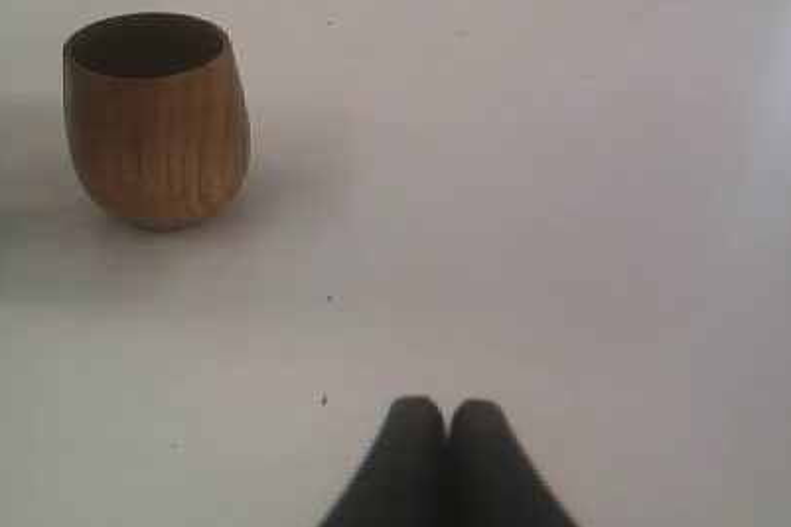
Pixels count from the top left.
Input: I'd like to know the width of the wooden cup. In cm, please. Tell me briefly.
Output: 7.8 centimetres
Input: What depth does the camera see the wooden cup at (cm)? Tell me briefly.
Output: Maybe 41.3 centimetres.
